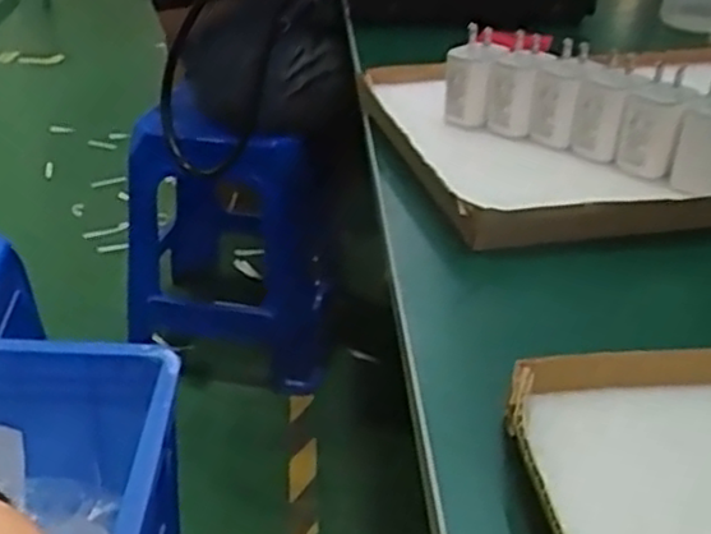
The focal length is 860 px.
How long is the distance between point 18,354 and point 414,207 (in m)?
0.449

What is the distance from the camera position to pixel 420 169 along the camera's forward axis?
0.500 metres

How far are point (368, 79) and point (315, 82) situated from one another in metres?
0.888

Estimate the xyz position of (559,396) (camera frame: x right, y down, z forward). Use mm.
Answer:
(78, 49, 330)

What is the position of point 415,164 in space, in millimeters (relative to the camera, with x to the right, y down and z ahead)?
(35, -61, 508)

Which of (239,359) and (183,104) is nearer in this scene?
(183,104)

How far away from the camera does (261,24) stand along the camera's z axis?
1.463 m

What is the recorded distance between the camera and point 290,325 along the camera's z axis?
1654mm

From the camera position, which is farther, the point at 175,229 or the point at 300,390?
the point at 175,229

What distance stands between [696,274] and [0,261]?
933 millimetres

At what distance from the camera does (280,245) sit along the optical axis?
193.0 cm

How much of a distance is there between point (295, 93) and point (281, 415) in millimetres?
577

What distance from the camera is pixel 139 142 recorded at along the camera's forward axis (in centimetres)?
150.6

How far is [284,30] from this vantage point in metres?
1.468

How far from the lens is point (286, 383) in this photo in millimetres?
1627

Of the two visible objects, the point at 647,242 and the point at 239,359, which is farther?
the point at 239,359

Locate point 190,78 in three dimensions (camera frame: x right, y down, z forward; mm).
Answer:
(-306, -350, 1583)

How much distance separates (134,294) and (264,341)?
0.887 feet

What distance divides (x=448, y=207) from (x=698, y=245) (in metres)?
0.133

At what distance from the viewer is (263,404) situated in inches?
62.35

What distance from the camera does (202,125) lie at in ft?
4.817

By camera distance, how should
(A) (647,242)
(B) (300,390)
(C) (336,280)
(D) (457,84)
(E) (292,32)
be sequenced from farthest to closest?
1. (C) (336,280)
2. (B) (300,390)
3. (E) (292,32)
4. (D) (457,84)
5. (A) (647,242)

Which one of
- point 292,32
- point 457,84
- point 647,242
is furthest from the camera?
point 292,32
